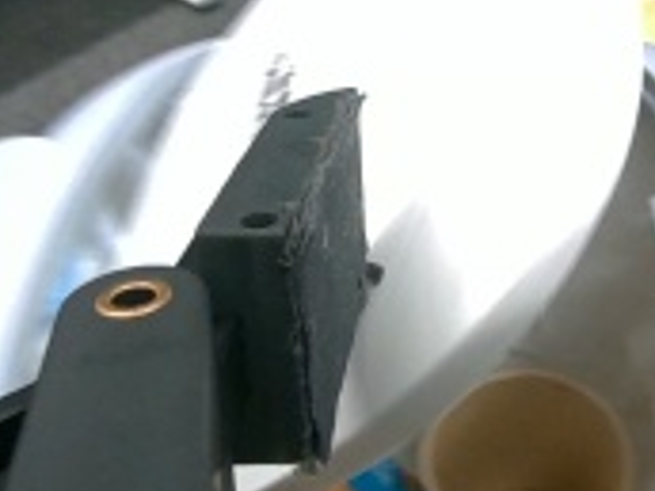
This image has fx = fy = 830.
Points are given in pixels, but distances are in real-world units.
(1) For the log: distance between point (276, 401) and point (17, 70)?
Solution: approx 200.4cm
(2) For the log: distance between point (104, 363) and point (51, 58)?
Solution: approx 202.0cm
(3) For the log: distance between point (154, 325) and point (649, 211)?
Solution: approx 17.0cm
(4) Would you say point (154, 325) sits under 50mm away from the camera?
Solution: No
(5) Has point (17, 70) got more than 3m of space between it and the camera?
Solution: No
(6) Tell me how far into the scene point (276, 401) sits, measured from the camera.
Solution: 8.6cm, roughly.
